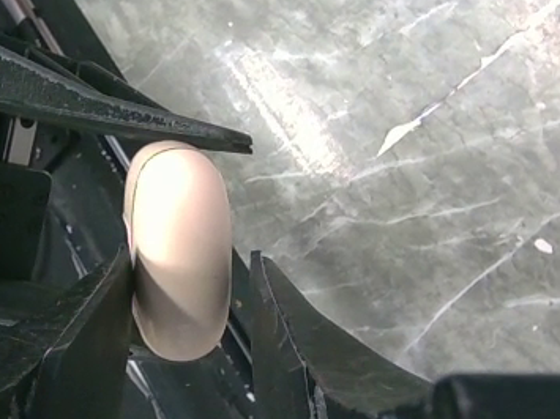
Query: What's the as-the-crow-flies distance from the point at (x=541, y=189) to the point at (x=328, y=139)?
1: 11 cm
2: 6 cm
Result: 1: 11 cm
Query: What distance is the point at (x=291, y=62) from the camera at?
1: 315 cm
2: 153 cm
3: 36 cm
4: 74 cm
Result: 3: 36 cm
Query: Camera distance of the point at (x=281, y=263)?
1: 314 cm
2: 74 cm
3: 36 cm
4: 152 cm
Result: 3: 36 cm
